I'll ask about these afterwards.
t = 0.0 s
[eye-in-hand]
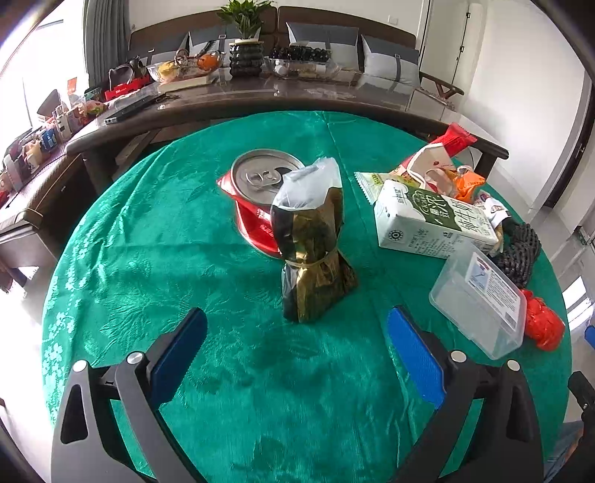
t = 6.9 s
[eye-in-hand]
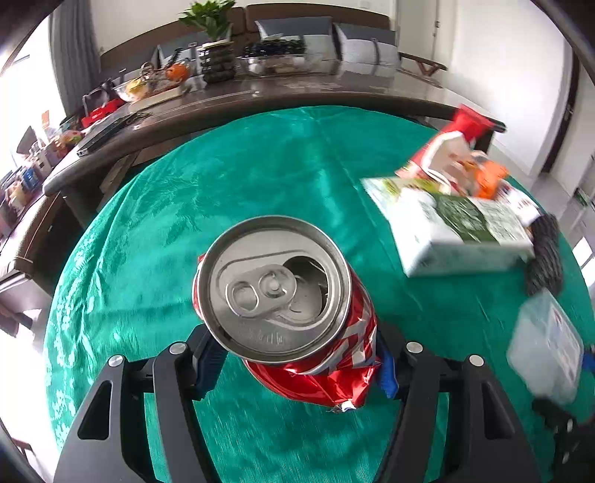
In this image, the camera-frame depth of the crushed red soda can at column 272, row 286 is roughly 76 mm.
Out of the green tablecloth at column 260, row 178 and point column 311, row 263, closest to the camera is point column 311, row 263.
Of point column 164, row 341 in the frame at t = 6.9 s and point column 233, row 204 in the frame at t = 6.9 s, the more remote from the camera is point column 233, row 204 in the frame at t = 6.9 s.
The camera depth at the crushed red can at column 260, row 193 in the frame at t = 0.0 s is 140 mm.
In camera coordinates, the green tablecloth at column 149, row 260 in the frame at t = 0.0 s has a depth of 153 mm.
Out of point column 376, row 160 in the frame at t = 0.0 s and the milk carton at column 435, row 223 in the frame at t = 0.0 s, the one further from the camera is point column 376, row 160 in the frame at t = 0.0 s.
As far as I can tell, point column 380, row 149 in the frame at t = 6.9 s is 249 mm from the camera.
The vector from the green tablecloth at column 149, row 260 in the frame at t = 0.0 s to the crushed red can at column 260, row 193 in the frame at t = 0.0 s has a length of 105 mm.
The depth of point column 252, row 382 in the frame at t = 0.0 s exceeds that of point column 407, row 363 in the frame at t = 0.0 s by 26 mm.
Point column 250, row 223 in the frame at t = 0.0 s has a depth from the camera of 164 mm.
